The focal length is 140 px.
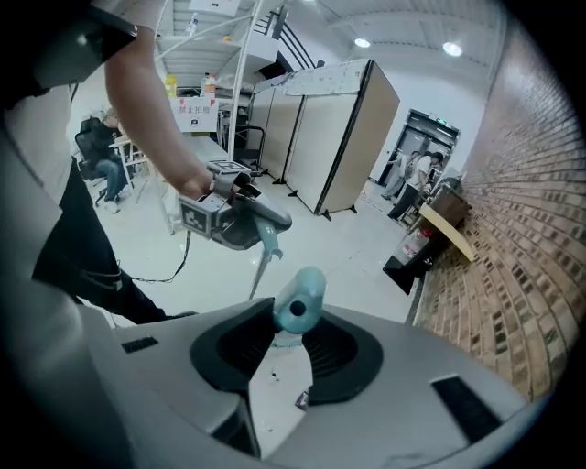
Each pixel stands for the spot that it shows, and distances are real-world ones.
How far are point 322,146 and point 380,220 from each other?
5.303 feet

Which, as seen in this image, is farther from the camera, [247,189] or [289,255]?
[289,255]

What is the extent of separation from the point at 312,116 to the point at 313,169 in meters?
0.67

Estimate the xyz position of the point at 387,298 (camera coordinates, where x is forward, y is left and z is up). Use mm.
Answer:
(1000, -871, -569)

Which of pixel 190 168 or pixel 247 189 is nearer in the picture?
pixel 190 168

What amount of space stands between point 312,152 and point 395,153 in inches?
187.67

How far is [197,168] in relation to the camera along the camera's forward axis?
0.18 metres

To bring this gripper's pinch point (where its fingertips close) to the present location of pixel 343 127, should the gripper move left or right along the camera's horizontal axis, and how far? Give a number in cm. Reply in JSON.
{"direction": "right", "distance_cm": 52.9}

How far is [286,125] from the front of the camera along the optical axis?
177.6 centimetres

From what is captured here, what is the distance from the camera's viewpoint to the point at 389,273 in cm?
121.1

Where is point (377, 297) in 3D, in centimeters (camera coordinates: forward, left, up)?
(99.4, -75.3, -54.0)

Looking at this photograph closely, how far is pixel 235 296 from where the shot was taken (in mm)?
784

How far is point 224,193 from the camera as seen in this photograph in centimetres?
19.0

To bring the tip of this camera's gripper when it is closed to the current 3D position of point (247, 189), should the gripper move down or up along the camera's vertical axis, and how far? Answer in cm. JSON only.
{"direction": "up", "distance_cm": 13.0}

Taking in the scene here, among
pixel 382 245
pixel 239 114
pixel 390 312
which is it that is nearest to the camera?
pixel 390 312

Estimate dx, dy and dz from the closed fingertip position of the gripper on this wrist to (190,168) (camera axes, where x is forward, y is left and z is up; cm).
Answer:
(6.3, 13.8, 15.0)

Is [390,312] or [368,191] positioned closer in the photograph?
[390,312]

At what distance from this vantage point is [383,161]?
13.999 feet

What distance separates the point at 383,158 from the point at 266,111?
14.855 ft

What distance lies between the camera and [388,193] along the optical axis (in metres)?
3.28

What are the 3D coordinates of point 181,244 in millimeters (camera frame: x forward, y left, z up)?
(944, 852, -85)

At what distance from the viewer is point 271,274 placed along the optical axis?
0.96m

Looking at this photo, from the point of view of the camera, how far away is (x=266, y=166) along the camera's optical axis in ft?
8.13

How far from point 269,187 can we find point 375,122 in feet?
5.32

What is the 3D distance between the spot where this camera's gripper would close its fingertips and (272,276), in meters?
0.89

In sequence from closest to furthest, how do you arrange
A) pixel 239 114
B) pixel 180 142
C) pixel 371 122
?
pixel 180 142 → pixel 371 122 → pixel 239 114

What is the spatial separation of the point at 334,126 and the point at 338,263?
4.405 ft
